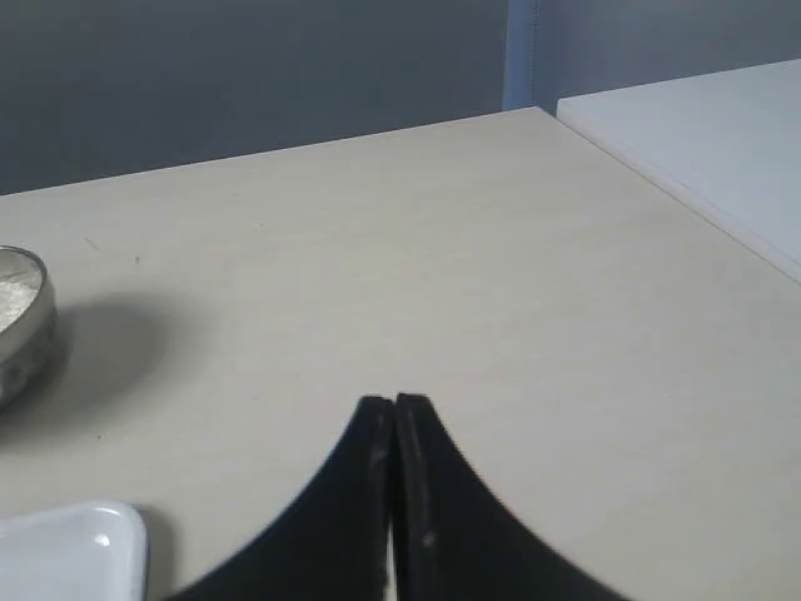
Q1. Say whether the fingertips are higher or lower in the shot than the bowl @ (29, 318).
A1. lower

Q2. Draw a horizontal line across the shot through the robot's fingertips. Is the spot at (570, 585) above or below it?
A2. below

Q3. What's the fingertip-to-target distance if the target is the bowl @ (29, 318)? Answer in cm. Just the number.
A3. 29.7

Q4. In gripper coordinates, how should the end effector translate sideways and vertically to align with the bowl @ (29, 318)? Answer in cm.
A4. 19.8 left and 6.9 down

